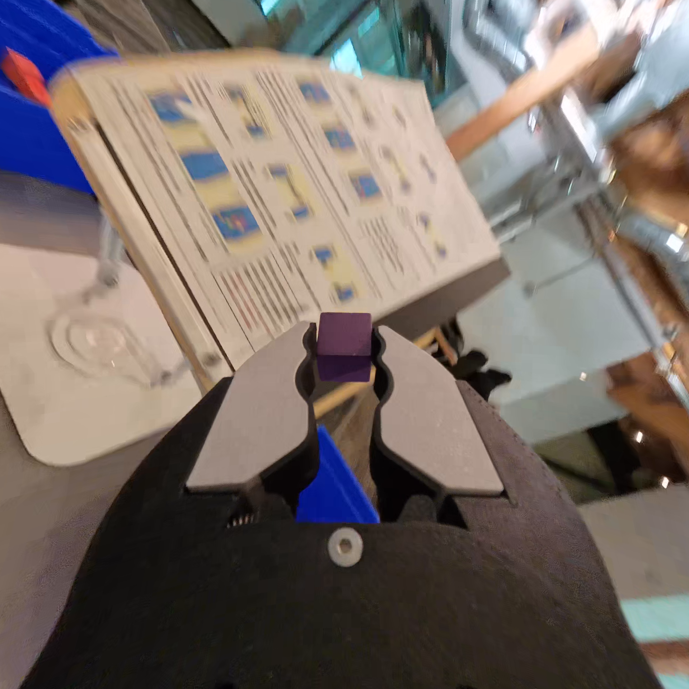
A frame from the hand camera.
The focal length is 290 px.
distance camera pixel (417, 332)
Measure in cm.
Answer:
28.9
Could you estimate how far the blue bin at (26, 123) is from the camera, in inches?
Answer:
11.1
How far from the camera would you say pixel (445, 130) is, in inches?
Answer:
133.3
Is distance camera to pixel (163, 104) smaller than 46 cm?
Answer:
Yes
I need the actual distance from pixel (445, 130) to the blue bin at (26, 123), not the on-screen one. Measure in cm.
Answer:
414.0
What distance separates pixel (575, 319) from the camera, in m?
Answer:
3.852
